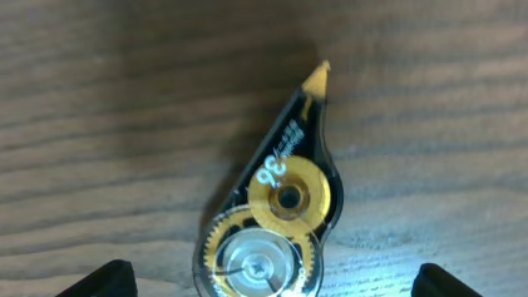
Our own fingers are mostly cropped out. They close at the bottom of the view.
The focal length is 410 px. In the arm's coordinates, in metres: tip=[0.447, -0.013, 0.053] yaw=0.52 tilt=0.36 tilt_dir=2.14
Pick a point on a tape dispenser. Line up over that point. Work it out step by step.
Tape dispenser: at (269, 227)
Spot straight below the gripper: (271, 225)
Error right in the image ~ -0.001 m
Error up in the image ~ 0.000 m
Image right, in the arm's axes = (cos(yaw), sin(yaw)) = (cos(0.52), sin(0.52)) = (0.868, 0.497)
Image up, in the arm's axes = (-sin(yaw), cos(yaw)) = (-0.497, 0.868)
Move = error right * image right + error up * image up = -0.001 * (0.868, 0.497) + 0.000 * (-0.497, 0.868) = (-0.001, 0.000) m
New position = tip + move = (0.447, -0.013) + (-0.001, 0.000) = (0.446, -0.013) m
Length of the move = sqrt((-0.001)**2 + 0.000**2) = 0.001 m
Already lined up (within 0.02 m)? 0.001 < 0.02, so yes
